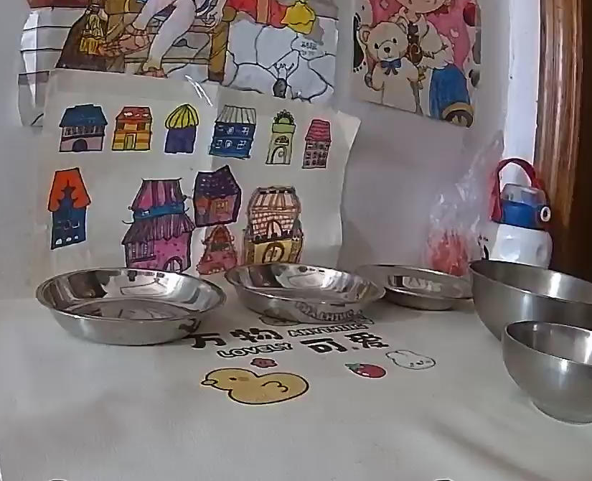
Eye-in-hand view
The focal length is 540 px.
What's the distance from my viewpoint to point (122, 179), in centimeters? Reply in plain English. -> About 53.5 centimetres.
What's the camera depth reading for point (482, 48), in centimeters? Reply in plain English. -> Somewhere near 80.9 centimetres.
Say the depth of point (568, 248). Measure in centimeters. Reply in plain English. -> I'd estimate 79.0 centimetres.
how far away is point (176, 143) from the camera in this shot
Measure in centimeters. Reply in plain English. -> It's 56.1 centimetres away.
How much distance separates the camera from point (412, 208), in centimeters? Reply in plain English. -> Close to 77.2 centimetres.
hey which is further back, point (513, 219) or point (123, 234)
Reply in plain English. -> Point (513, 219).
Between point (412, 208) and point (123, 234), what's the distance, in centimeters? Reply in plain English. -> ~41.8 centimetres
